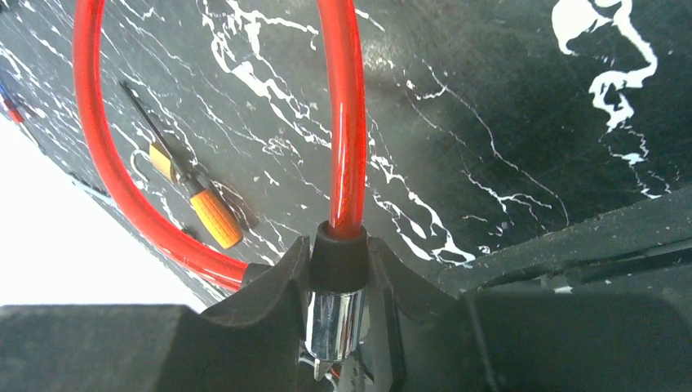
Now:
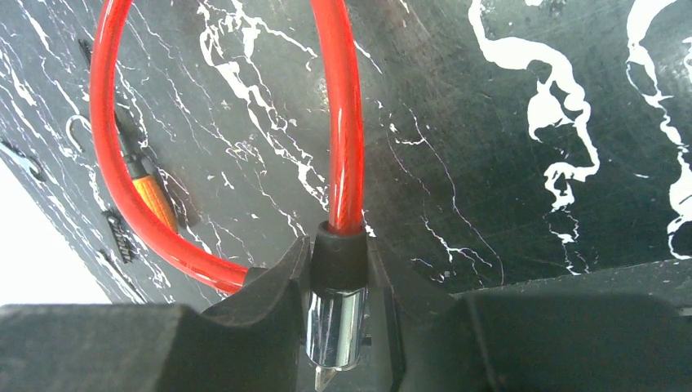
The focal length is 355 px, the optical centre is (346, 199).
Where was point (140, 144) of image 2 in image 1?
[191, 162]
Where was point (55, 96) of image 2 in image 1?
[117, 138]
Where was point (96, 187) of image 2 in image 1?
[169, 210]
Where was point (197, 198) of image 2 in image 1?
[250, 201]
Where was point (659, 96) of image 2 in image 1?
out of view
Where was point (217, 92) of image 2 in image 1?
[240, 96]
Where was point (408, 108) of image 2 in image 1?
[420, 59]
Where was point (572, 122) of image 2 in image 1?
[610, 20]
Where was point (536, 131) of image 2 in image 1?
[568, 43]
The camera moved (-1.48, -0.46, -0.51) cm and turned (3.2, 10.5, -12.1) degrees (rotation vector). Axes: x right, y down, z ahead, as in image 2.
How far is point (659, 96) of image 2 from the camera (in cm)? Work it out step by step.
In image 1: out of view, so can't triangulate
Depth ≈ 12.3 cm
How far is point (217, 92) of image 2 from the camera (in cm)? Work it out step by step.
In image 1: (240, 96)
Lens distortion: small
Corrected for the turn = (240, 96) rotated by (-3.2, -10.5, 12.1) degrees = (191, 83)
Shift in x = 191 - 217 = -26 px
Pixels from centre = 191 - 346 = -155 px
Depth = (focal length × move right - pixels from centre × move ahead) / shift = (355 × (-1.48) - (-155) × (-0.51)) / (-26) = (-525.4 - 79.05) / (-26) = -604.45 / (-26) = 23.2 cm
